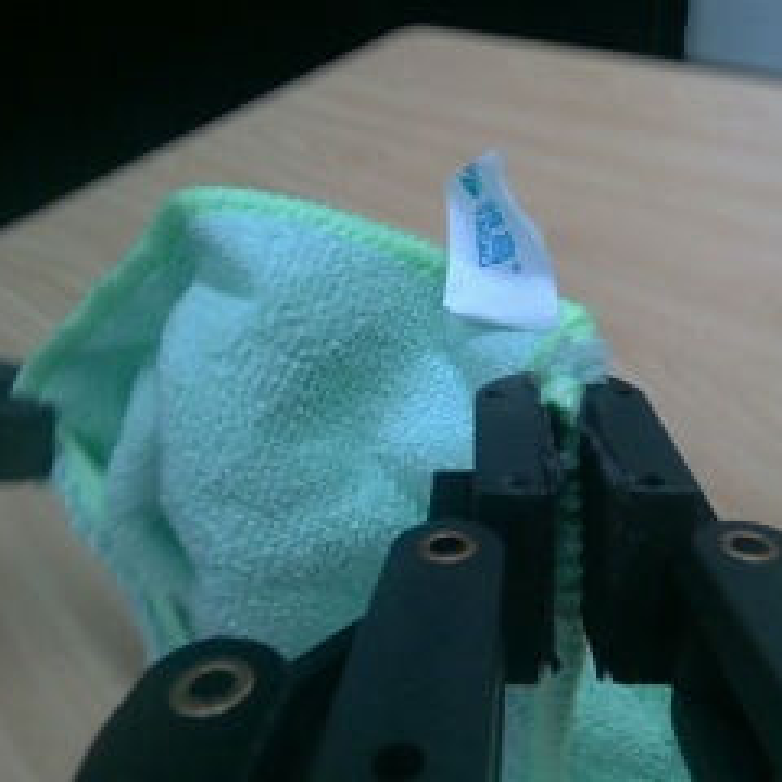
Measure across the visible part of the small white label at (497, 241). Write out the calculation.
Actual size ≈ 1.8 cm
Opposite edges: (451, 241), (542, 241)
Size in pixels = 542 − 451 = 91 px
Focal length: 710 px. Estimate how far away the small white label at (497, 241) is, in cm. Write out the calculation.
Distance = focal length × actual size / size in pixels = 710 × 1.8 / 91 = 14.0 cm
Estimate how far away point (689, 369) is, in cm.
28.3
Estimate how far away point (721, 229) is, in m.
0.348
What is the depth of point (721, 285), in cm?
31.8
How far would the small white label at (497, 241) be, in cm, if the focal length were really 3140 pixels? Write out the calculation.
Distance = focal length × actual size / size in pixels = 3140 × 1.8 / 91 = 62.1 cm
